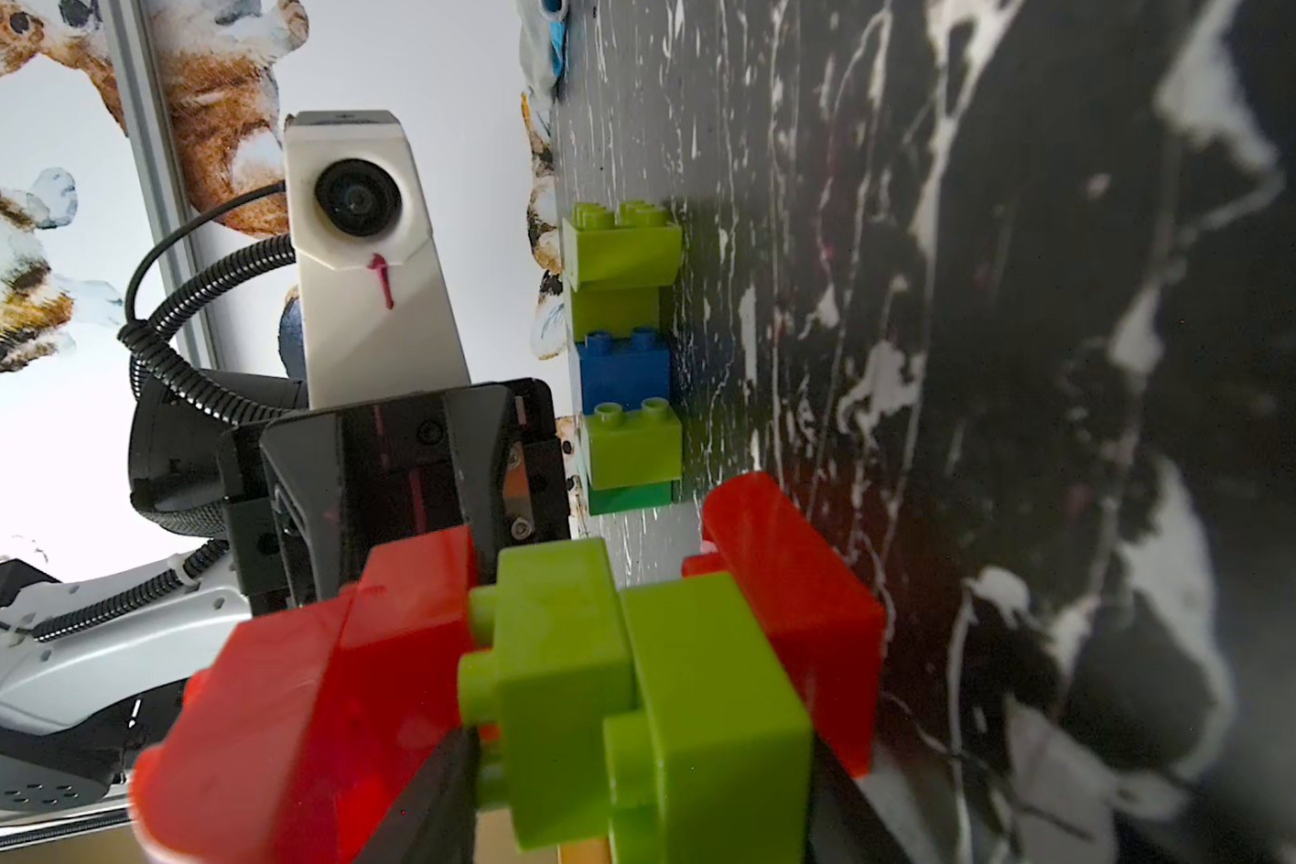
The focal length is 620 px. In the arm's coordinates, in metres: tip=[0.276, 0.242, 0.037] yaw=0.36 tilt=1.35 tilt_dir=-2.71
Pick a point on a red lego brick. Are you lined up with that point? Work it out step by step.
Red lego brick: pixel (820, 615)
Where the gripper would land if lowered vertically: (830, 718)
Gap right in the picture: about 0.004 m
Gap up in the picture: about 0.028 m
Picture right, in the arm's axes = (cos(yaw), sin(yaw)) = (cos(0.36), sin(0.36)) = (0.936, 0.352)
Picture up, in the arm's axes = (-sin(yaw), cos(yaw)) = (-0.352, 0.936)
Move = gap right * picture right + gap up * picture up = 0.004 * (0.936, 0.352) + 0.028 * (-0.352, 0.936) = (-0.006, 0.028) m
Goal = tip + move = (0.276, 0.242) + (-0.006, 0.028) = (0.270, 0.270) m
Length of the move = sqrt((-0.006)^2 + 0.028^2) = 0.029 m
Lined up (within 0.02 m)? 0.029 >= 0.02, so no
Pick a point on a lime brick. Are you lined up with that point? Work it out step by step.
Lime brick: pixel (709, 752)
Where the gripper would land if lowered vertically: (830, 718)
Gap right in the picture: about 0.018 m (measured in the arm's xy plane; from this camera angle, the point appears left of the landing spot)
Gap up in the picture: about 0.028 m (measured in the arm's xy plane; from this camera angle, the point appears below the landing spot)
Picture right, in the arm's axes = (cos(yaw), sin(yaw)) = (cos(0.36), sin(0.36)) = (0.936, 0.352)
Picture up, in the arm's axes = (-sin(yaw), cos(yaw)) = (-0.352, 0.936)
Move = gap right * picture right + gap up * picture up = 0.018 * (0.936, 0.352) + 0.028 * (-0.352, 0.936) = (0.007, 0.033) m
Goal = tip + move = (0.276, 0.242) + (0.007, 0.033) = (0.283, 0.275) m
Length of the move = sqrt(0.007^2 + 0.033^2) = 0.034 m
Lined up (within 0.02 m)? 0.034 >= 0.02, so no
